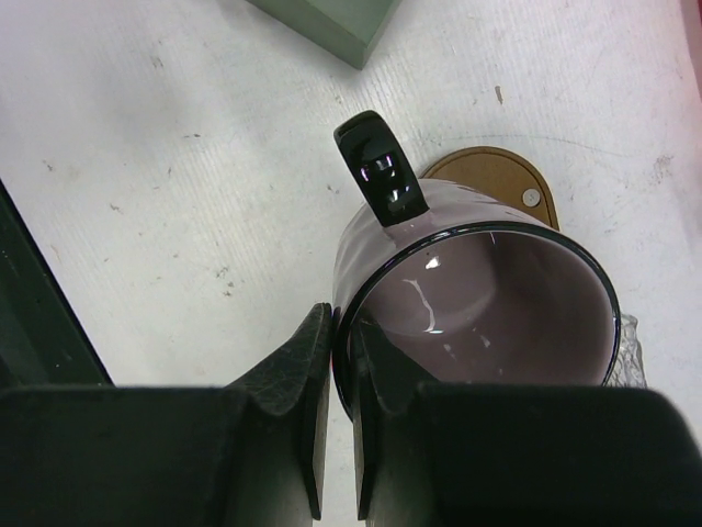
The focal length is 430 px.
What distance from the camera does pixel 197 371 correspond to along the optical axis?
0.335m

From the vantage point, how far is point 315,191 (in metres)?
0.307

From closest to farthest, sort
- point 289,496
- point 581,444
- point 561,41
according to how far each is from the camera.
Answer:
point 581,444, point 289,496, point 561,41

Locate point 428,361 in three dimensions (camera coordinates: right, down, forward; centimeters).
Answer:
(3.3, 4.1, 18.0)

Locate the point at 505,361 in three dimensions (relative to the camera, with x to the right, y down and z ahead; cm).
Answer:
(6.2, 3.9, 17.1)

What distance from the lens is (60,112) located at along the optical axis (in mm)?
295

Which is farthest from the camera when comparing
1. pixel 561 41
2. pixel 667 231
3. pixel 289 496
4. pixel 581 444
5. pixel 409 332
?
pixel 667 231

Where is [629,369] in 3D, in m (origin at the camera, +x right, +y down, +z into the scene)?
(0.144, 0.055, 0.219)

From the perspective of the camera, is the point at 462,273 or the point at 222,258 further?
the point at 222,258

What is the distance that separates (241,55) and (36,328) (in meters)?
0.254

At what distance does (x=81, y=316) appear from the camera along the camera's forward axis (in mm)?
325

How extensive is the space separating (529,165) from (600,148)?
2.70 inches

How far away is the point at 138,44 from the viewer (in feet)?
0.940

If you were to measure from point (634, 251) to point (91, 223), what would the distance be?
1.312 feet

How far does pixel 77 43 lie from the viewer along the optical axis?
286 millimetres

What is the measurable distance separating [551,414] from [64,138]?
35.6cm

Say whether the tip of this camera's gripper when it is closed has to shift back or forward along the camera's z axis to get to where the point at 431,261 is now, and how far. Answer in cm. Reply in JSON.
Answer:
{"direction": "forward", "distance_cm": 3.7}

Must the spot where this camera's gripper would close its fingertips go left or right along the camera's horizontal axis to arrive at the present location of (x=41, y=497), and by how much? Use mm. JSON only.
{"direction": "left", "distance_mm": 18}

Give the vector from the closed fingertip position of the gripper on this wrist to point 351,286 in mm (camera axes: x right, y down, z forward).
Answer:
(4, -12, -23)

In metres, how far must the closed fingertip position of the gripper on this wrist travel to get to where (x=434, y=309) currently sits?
0.056

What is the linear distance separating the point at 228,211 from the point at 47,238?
136 millimetres

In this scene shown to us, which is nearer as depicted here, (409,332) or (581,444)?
(581,444)

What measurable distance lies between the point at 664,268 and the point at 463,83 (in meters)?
0.205

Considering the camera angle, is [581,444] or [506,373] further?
[506,373]

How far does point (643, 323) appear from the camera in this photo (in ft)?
1.081

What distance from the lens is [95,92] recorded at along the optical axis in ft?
0.960

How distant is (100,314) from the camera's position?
0.325 metres
